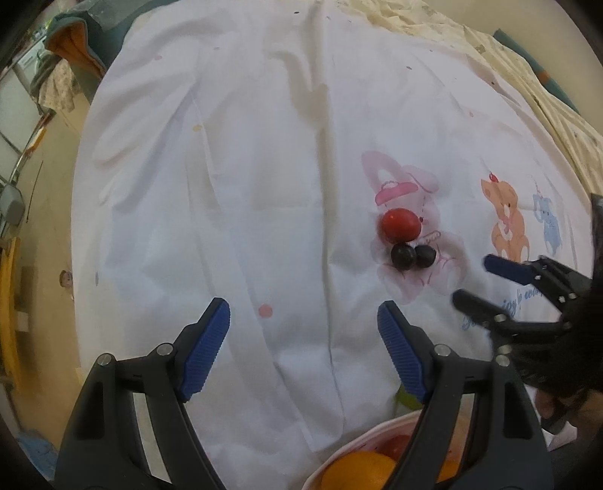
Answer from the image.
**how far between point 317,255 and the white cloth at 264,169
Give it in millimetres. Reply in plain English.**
Best guess: 87mm.

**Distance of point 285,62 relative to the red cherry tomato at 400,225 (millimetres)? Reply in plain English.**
Somewhere around 251mm.

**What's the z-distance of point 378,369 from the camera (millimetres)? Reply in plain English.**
Around 167mm.

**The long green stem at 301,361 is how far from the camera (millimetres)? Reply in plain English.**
I don't see the long green stem anywhere in the frame.

